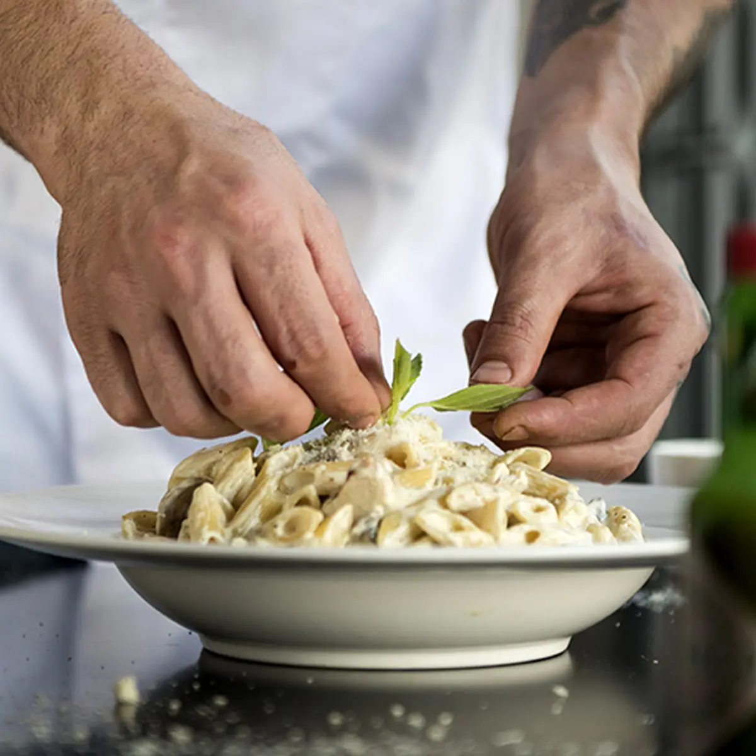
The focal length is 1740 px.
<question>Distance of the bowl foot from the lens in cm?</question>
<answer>65.1</answer>
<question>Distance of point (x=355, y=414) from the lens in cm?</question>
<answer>71.0</answer>
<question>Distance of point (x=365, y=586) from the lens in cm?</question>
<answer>61.4</answer>
